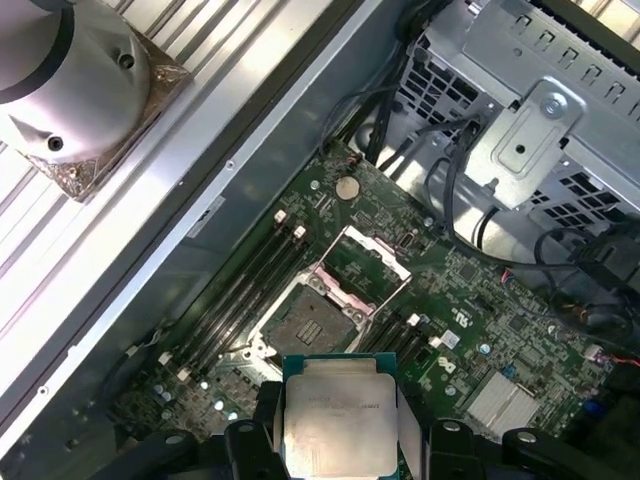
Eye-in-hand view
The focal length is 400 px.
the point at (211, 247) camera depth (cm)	28
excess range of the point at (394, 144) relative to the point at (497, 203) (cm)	10
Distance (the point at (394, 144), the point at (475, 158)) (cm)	11
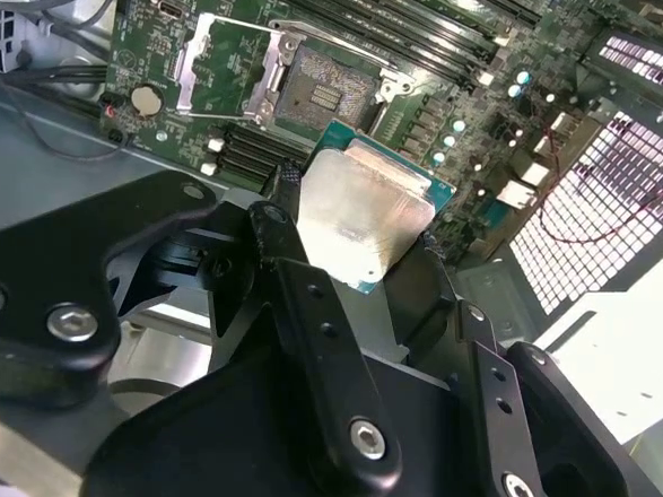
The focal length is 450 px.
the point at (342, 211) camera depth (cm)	14
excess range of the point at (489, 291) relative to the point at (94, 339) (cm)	25
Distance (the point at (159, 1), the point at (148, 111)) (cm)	7
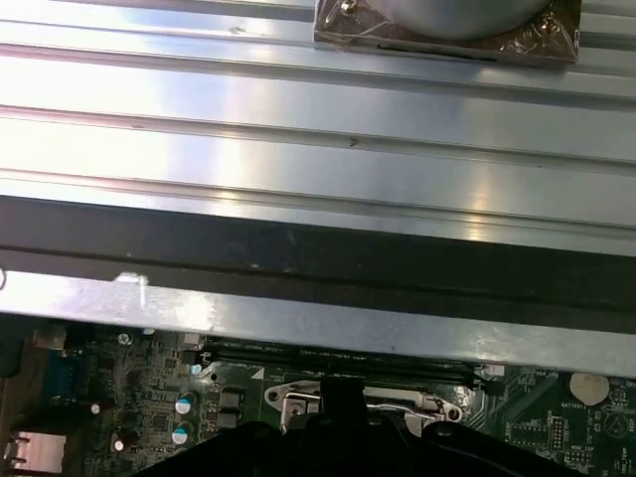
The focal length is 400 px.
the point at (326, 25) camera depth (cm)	24
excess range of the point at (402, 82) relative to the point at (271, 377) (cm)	4
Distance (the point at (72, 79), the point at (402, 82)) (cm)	21
